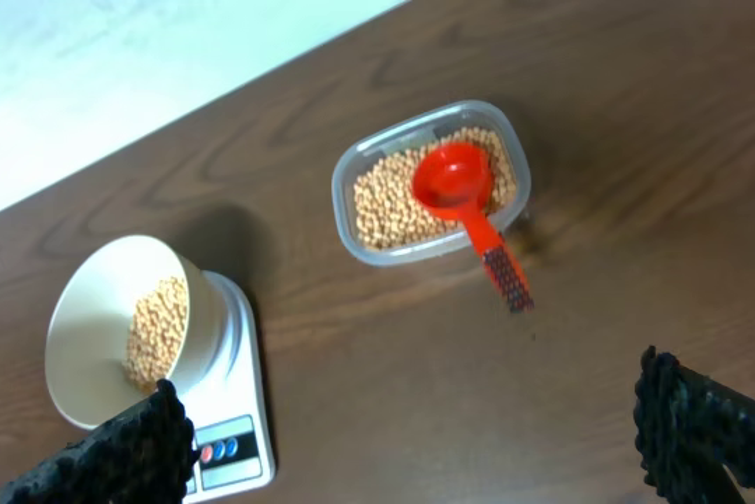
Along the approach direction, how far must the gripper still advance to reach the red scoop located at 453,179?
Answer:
29.3 cm.
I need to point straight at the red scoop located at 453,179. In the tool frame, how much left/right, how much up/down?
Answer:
4.5 cm to the right, 3.2 cm down.
